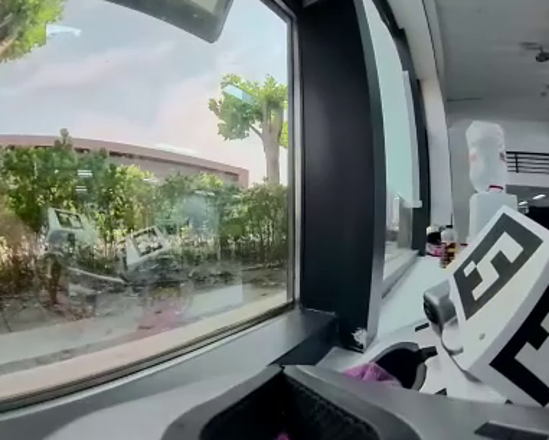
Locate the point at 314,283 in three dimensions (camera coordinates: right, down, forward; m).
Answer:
(0.064, 0.098, 0.326)

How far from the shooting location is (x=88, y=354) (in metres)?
0.135

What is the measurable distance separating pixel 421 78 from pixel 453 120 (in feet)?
3.181

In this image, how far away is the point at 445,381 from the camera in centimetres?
8.0

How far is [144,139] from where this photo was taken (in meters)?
0.199

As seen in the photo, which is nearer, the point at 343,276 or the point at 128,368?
the point at 128,368

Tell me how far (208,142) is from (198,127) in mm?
20

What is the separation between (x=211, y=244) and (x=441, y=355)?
24.1 cm

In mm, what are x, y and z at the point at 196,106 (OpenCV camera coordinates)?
(-91, -137, 244)

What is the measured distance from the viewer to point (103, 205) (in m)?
0.168

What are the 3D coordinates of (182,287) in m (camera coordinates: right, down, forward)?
(-0.101, 0.071, 0.218)

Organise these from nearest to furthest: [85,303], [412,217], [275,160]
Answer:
[85,303] → [275,160] → [412,217]

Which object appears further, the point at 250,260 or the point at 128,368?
the point at 250,260

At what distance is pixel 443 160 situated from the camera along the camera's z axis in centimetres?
219.3

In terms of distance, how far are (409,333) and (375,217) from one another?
166 mm

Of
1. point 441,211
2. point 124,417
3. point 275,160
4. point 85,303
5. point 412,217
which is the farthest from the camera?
point 441,211

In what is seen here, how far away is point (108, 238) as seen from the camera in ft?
0.554

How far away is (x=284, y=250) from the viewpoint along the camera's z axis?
1.134 feet

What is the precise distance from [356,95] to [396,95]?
4.371 ft

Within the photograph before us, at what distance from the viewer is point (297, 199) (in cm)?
35.9

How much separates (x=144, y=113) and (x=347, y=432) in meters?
0.281

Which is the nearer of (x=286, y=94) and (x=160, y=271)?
(x=160, y=271)

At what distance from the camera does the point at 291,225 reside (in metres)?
0.358
